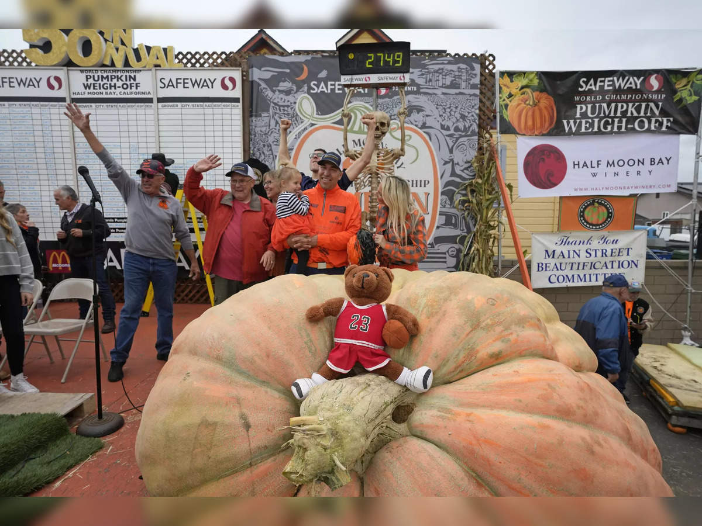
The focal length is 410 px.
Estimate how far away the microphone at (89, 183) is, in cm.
294.5
